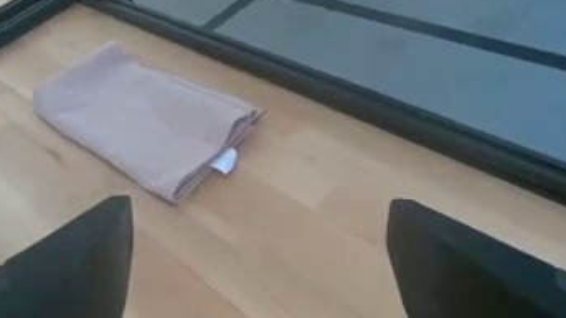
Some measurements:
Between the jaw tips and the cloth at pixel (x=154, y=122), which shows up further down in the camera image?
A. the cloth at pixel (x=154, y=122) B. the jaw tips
B. the jaw tips
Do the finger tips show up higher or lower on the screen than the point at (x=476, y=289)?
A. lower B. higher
B. higher
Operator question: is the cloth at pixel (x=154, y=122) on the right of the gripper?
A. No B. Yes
A. No
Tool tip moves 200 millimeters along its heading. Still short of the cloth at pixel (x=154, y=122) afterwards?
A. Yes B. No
A. Yes
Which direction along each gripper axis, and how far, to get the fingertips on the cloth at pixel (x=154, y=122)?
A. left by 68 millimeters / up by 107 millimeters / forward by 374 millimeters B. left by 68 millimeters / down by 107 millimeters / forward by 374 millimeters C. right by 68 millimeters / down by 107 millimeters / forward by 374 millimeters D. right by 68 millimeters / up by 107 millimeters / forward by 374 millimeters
B. left by 68 millimeters / down by 107 millimeters / forward by 374 millimeters
